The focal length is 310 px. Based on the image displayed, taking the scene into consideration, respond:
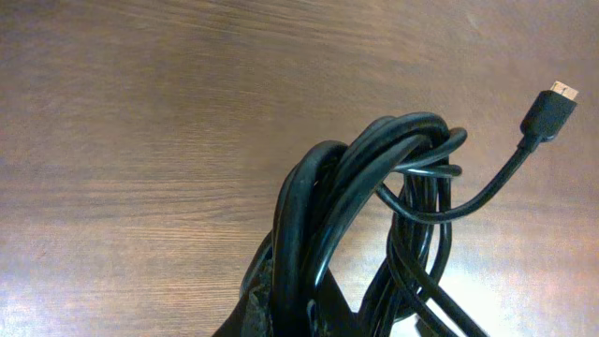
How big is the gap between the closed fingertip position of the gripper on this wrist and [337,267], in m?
0.22

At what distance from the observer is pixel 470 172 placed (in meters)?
0.34

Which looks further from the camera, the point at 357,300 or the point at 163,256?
the point at 357,300

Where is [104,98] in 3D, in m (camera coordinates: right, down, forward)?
(-0.162, -0.058, 0.248)

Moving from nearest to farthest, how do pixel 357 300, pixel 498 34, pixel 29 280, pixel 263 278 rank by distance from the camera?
pixel 263 278
pixel 29 280
pixel 357 300
pixel 498 34

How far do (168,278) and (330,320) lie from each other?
0.24m

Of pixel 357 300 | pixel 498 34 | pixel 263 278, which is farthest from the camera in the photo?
pixel 498 34

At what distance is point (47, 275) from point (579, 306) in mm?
573

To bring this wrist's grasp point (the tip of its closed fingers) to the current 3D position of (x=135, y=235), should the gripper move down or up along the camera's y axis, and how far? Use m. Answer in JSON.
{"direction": "down", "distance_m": 0.022}

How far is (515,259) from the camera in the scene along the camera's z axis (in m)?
0.35

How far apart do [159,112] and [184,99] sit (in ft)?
0.08

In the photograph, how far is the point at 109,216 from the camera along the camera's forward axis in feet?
0.82

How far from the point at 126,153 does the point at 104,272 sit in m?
0.10

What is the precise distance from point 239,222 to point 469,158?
0.843 feet

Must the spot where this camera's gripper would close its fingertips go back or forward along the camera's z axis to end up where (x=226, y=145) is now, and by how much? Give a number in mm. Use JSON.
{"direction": "forward", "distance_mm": 177}

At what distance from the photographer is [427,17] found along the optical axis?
32.0 centimetres

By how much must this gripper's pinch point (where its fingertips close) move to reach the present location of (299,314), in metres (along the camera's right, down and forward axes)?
(0.001, 0.003, -0.019)

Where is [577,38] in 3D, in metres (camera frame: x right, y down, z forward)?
(0.340, -0.160, 0.370)

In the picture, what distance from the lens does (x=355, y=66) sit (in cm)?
30.1

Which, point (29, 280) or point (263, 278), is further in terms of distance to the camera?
point (29, 280)

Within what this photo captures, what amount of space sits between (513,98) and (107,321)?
468mm

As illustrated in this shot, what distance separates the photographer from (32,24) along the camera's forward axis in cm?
23.6

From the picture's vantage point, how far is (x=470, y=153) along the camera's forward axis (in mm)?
335

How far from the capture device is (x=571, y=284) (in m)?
0.37

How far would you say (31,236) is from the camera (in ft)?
0.78

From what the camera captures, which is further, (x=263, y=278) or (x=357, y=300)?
(x=357, y=300)

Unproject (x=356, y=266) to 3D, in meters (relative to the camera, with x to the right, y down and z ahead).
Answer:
(0.055, 0.097, 0.304)
